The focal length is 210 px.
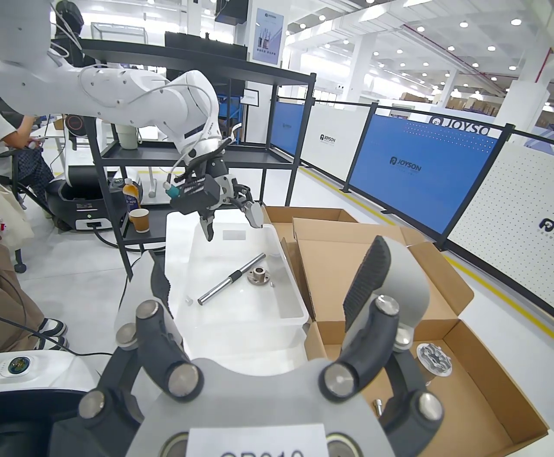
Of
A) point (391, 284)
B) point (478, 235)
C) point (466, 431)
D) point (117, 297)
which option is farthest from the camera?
point (478, 235)

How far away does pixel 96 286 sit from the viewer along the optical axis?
1.19 metres

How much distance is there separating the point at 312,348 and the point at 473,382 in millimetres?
320

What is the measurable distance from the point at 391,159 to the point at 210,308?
8.454ft

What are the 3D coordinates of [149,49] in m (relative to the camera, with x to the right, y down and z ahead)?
(-0.386, -0.552, 0.626)

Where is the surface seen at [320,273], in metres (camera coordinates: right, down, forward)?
(0.104, 0.110, 0.439)

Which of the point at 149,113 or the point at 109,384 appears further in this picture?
the point at 149,113

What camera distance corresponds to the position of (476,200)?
1.64 metres

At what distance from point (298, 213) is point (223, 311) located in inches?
18.19

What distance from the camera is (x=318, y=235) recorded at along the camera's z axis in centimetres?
52.0

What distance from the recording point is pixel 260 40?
3633mm

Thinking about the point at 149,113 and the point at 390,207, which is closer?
the point at 149,113

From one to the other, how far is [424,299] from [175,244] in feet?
2.00

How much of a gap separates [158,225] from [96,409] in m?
1.21

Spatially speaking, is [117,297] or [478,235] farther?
[478,235]

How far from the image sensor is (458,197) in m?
1.74

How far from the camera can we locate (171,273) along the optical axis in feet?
1.59

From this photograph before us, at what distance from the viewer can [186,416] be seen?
0.05 meters

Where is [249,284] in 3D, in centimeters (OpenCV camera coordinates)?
(-5.2, 14.6, 48.9)

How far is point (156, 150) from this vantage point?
99.1 cm

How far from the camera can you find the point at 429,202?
1981mm

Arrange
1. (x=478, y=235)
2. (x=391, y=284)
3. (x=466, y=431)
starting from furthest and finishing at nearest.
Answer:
(x=478, y=235), (x=466, y=431), (x=391, y=284)

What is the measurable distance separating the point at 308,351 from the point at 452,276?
1.136 ft
